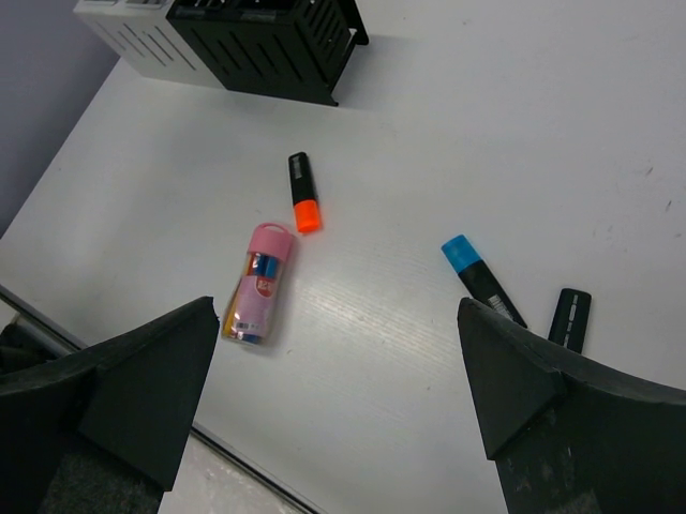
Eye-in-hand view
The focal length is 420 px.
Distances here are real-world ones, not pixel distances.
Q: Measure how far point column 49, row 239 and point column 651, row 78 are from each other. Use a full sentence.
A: The distance of point column 49, row 239 from point column 651, row 78 is about 31.1 inches.
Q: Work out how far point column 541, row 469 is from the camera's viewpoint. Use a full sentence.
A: Looking through the camera, point column 541, row 469 is about 3.3 inches away.
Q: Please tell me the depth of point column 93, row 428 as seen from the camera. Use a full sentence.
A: From where the picture was taken, point column 93, row 428 is about 3.2 inches away.
